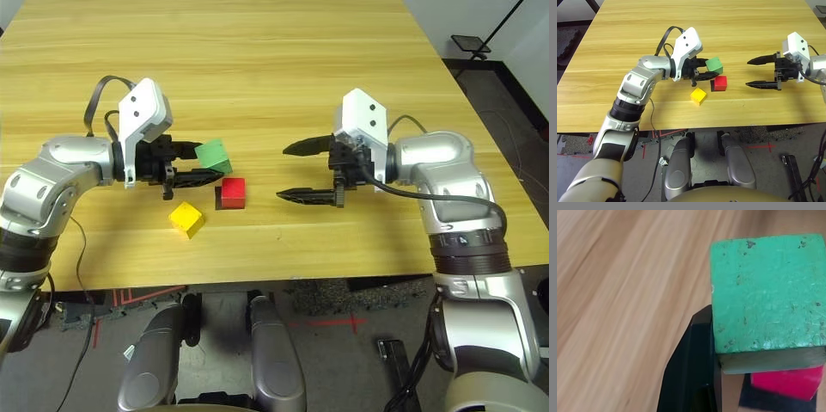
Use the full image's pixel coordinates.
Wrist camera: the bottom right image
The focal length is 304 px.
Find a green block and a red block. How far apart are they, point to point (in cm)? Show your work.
Green block: pixel (775, 301), depth ≈ 9.5 cm
Red block: pixel (787, 383), depth ≈ 18.1 cm
Difference across the image ≈ 5.4 cm
Depth difference = 18.1 − 9.5 = 8.6 cm
Distance = √(difference across the image² + depth difference²) = √(5.4² + 8.6²) = 10.2 cm
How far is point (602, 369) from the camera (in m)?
0.216
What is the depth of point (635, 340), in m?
0.227
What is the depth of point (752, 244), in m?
0.103
